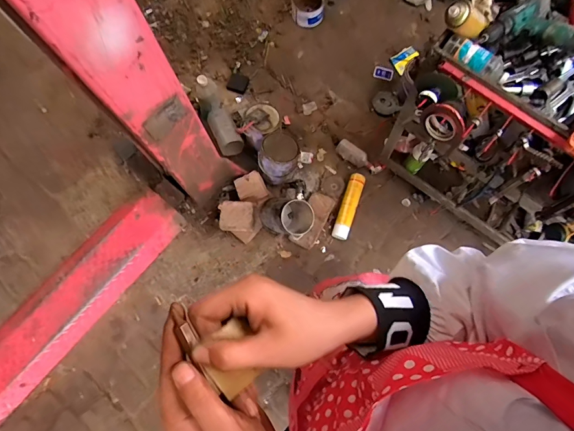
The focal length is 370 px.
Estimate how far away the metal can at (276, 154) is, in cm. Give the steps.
Edges: (278, 130), (278, 184)
Actual size ≈ 21.8 cm
Apparent size = 184 - 130 = 54 px
Distance from the camera = focal length * actual size / apparent size = 370 * 21.8 / 54 = 149.4 cm
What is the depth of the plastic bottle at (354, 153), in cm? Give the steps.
Edges: (337, 144), (368, 165)
Actual size ≈ 16.6 cm
Apparent size = sqrt((368 - 337)^2 + (165 - 144)^2) = 37 px
Distance from the camera = focal length * actual size / apparent size = 370 * 16.6 / 37 = 166.0 cm
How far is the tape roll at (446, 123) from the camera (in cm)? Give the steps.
Edges: (422, 122), (464, 122)
Actual size ≈ 10.7 cm
Apparent size = 464 - 422 = 42 px
Distance from the camera = focal length * actual size / apparent size = 370 * 10.7 / 42 = 94.3 cm
